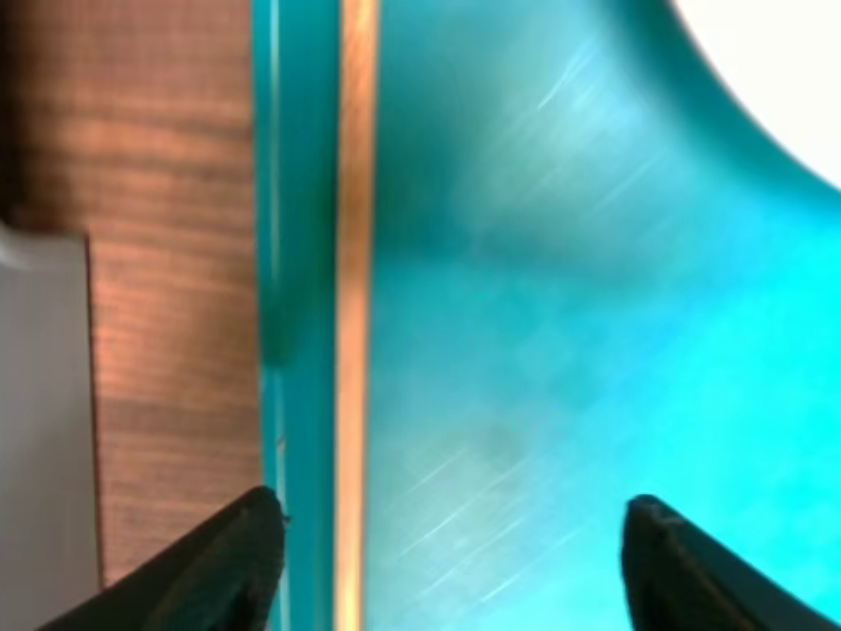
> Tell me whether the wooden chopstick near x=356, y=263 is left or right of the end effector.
left
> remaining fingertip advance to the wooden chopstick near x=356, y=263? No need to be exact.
about 0.05 m
